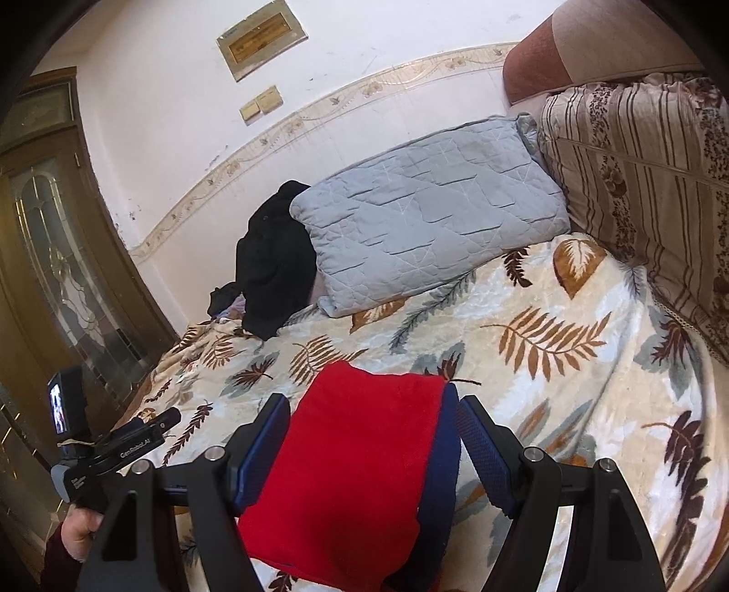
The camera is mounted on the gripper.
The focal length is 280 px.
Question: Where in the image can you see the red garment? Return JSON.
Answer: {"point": [356, 469]}

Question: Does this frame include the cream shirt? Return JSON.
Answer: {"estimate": false}

